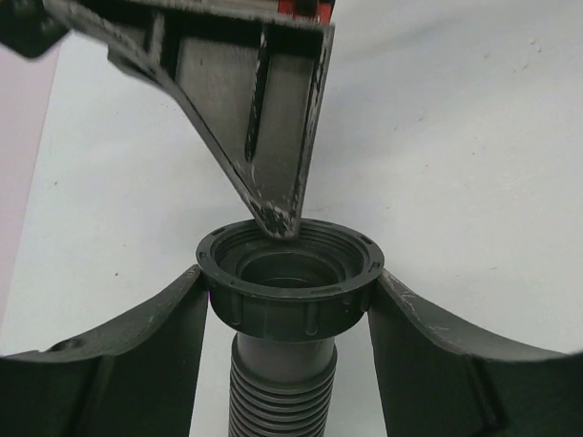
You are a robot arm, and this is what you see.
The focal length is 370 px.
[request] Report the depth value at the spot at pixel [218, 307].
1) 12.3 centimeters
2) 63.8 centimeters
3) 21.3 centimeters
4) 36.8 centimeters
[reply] 1
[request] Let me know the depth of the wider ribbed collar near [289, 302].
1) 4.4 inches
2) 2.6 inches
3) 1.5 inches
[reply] 1
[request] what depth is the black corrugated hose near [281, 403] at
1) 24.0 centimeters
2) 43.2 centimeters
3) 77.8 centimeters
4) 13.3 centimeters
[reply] 4
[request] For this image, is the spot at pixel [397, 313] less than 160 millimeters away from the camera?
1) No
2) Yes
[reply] 2
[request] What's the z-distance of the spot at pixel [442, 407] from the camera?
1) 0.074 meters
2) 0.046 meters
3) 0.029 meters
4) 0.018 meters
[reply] 1
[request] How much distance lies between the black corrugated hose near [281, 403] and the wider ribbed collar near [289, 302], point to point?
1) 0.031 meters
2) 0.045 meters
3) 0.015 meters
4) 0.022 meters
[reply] 2
